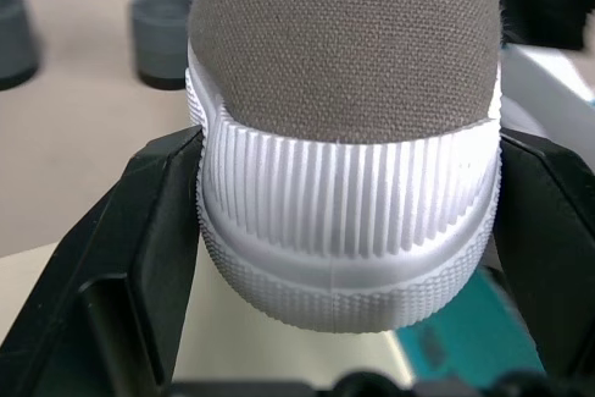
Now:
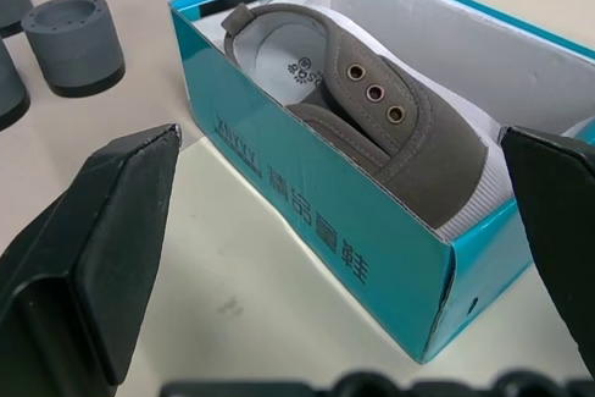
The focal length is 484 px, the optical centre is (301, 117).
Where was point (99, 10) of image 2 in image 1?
hidden
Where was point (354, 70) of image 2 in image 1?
hidden
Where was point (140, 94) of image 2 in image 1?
hidden
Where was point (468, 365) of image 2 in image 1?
out of view
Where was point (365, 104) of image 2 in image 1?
hidden
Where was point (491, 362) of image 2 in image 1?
out of view
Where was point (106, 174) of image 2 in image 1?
on the gripper
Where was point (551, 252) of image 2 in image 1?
on the gripper
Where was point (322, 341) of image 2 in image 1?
hidden
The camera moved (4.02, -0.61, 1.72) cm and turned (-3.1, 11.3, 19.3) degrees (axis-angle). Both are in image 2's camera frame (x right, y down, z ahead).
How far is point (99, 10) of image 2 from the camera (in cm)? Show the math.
Match in image 1: hidden, so can't triangulate
Depth by eye ≈ 36.3 cm
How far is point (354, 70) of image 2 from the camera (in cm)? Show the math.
Match in image 1: hidden, so can't triangulate
Depth by eye ≈ 22.9 cm
